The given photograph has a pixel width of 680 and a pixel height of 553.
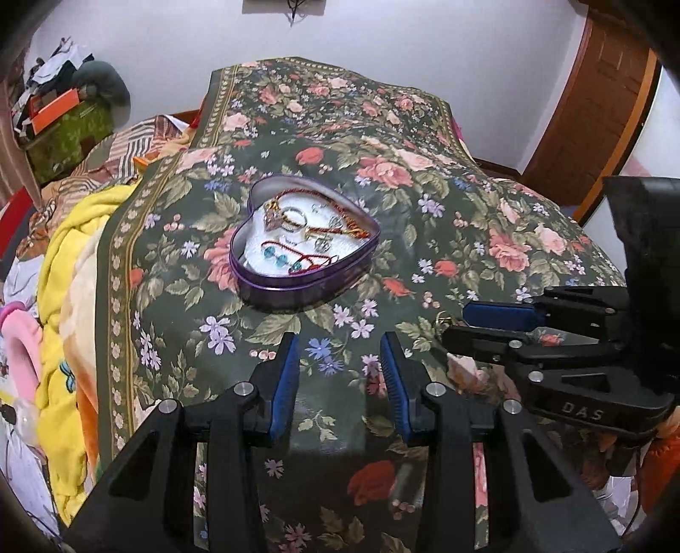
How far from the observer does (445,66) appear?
113.1cm

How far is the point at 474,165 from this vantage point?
641 millimetres

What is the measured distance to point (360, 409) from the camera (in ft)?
0.420

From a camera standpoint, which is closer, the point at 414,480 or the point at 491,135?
the point at 414,480

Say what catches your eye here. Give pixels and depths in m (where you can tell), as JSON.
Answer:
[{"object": "wooden door", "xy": [595, 106]}, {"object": "purple heart-shaped tin", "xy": [272, 294], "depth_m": 0.151}, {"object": "floral cloth", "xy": [425, 213], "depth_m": 0.231}]

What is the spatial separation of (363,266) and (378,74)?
4.986 ft

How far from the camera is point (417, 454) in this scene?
0.376 feet

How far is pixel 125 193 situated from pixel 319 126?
1.249 ft

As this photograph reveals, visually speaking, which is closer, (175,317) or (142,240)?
(175,317)

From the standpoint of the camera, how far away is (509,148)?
1689mm

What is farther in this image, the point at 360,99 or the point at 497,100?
the point at 497,100

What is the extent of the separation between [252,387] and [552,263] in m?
0.300

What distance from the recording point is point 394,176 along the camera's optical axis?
0.245 metres

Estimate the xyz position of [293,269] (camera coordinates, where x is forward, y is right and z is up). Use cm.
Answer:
(15.4, -2.8, 0.3)

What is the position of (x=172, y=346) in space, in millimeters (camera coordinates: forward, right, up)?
(130, -102, -43)

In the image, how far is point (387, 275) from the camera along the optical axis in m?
0.203

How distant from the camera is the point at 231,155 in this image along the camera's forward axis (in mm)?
243

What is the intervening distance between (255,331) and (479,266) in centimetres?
20.9
